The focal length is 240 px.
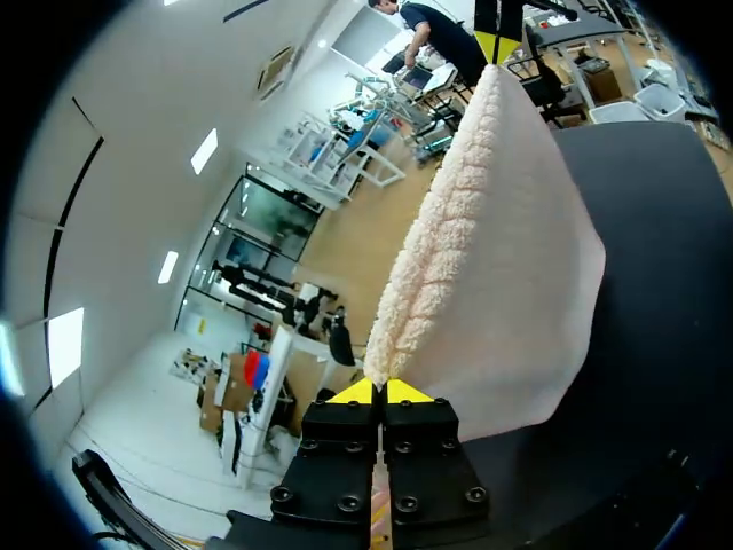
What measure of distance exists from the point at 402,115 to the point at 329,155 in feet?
5.297

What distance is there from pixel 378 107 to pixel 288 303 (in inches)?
89.14

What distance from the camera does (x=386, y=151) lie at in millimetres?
3489

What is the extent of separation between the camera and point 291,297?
8.024ft

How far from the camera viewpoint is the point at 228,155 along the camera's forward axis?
2672 millimetres

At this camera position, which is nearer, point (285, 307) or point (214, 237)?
point (285, 307)

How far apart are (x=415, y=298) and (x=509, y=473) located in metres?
0.412

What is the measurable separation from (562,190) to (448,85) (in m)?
1.890

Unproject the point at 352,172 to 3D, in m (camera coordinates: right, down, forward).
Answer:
(-0.392, -1.804, 3.617)

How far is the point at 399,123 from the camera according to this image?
344.4 centimetres

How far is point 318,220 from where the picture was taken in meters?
4.416

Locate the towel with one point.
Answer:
(504,253)

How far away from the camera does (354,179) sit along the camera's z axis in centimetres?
366.9

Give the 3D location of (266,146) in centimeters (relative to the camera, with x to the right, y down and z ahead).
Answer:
(-161.7, -202.9, 288.1)

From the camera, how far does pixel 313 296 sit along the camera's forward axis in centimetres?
254.8

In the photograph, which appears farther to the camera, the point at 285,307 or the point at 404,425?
the point at 285,307

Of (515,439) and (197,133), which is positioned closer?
(515,439)

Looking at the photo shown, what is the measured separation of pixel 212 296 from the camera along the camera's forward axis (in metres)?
3.437
